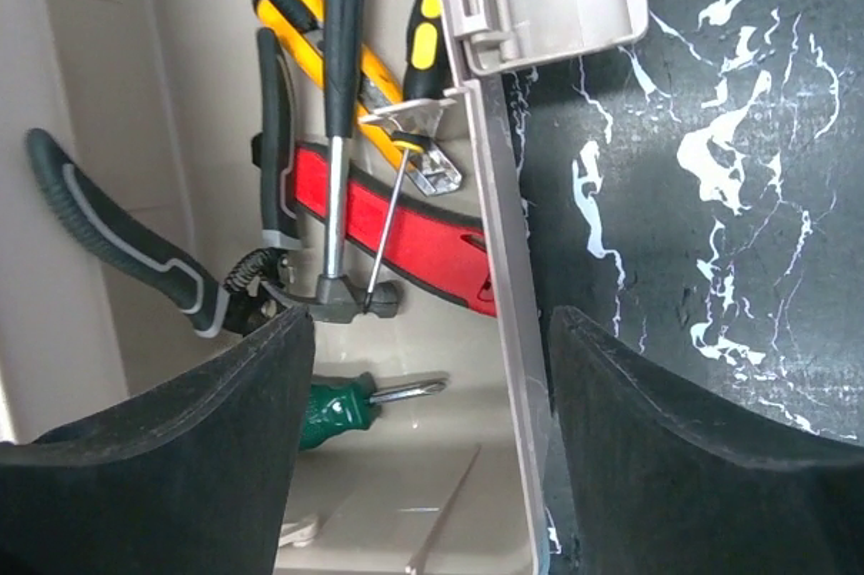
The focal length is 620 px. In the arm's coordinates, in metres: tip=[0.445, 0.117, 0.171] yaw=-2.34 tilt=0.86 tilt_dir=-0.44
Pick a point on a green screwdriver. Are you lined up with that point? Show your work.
Green screwdriver: pixel (342, 407)
Going straight down, the gripper lands at: (529, 265)
Offset right in the image ≈ -0.091 m
Offset up in the image ≈ -0.073 m
Image right, in the arm's axes = (cos(yaw), sin(yaw)) = (cos(-2.34), sin(-2.34)) = (-0.696, -0.718)
Image up, in the arm's axes = (-sin(yaw), cos(yaw)) = (0.718, -0.696)
Move = offset right × image right + offset up × image up = -0.091 × (-0.696, -0.718) + (-0.073) × (0.718, -0.696) = (0.011, 0.116) m
New position = tip + move = (0.445, 0.117) + (0.011, 0.116) = (0.456, 0.233) m
Length of the move = √(0.011² + 0.116²) = 0.117 m
Lined up (within 0.02 m)? 0.117 ≥ 0.02, so no
